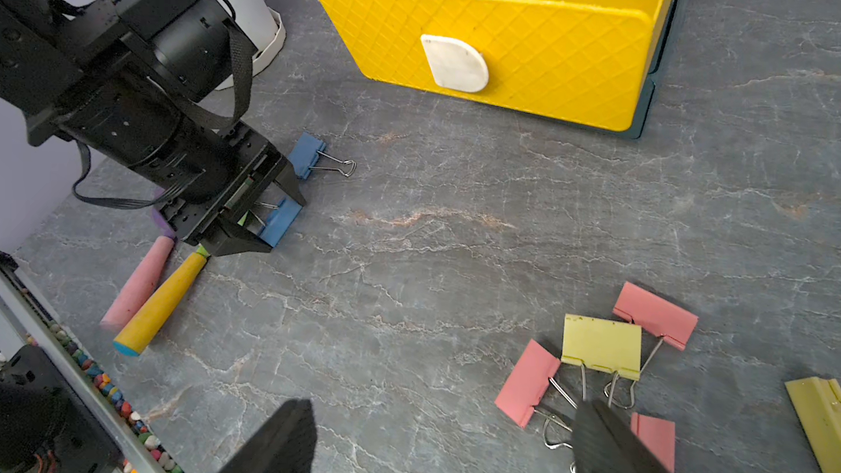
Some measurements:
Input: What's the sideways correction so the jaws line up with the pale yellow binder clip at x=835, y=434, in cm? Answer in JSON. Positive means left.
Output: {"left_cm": -22.9}
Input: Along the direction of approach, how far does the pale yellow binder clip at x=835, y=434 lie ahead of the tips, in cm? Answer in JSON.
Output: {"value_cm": 8.6}
